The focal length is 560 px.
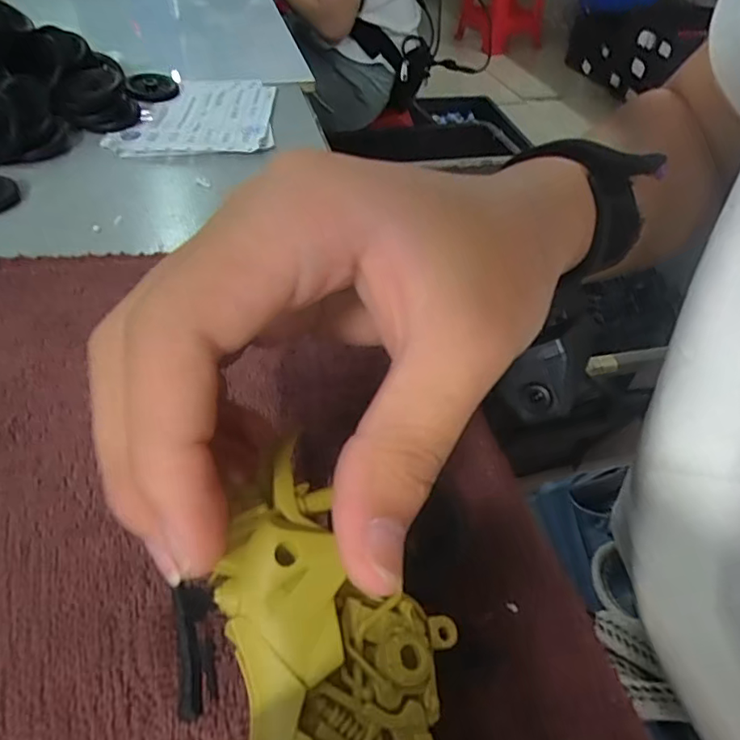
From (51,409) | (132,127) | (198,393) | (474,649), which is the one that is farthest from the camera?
(132,127)

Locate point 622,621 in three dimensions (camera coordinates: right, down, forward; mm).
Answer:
(115, 115, 254)

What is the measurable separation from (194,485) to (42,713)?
3.24 inches

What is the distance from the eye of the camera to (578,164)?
186 mm

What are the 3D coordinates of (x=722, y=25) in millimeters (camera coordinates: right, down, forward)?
(147, -144, 232)

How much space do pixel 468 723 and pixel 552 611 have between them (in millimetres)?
37

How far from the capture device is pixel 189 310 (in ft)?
0.31

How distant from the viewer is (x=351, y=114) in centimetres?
122.6

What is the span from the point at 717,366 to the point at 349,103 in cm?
118.5

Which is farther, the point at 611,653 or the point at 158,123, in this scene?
the point at 158,123

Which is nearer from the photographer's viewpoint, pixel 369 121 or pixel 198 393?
pixel 198 393

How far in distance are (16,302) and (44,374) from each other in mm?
48

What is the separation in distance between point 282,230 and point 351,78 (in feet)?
4.04

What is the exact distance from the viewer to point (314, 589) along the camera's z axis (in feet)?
0.35

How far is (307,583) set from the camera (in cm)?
10.6

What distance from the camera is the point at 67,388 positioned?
0.20m

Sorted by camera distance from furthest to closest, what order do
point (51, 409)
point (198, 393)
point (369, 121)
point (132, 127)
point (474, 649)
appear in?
point (369, 121) > point (132, 127) > point (51, 409) > point (474, 649) > point (198, 393)

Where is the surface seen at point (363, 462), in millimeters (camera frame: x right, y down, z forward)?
(-1, 18, 107)

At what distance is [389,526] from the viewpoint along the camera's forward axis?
105 millimetres

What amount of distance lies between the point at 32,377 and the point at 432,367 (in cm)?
16.3

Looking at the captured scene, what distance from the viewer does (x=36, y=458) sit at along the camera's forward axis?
0.586 feet

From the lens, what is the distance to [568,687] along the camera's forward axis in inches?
5.35

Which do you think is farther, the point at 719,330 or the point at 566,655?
the point at 719,330
